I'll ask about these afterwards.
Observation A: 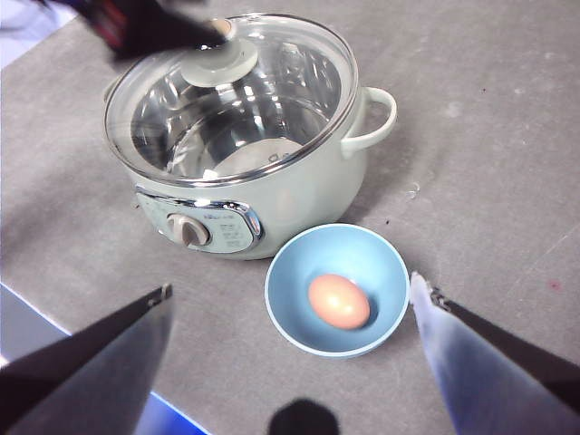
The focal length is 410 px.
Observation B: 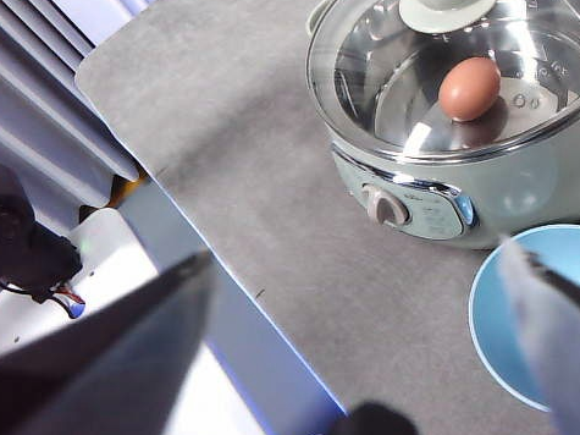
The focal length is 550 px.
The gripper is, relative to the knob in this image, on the left.
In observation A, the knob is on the left.
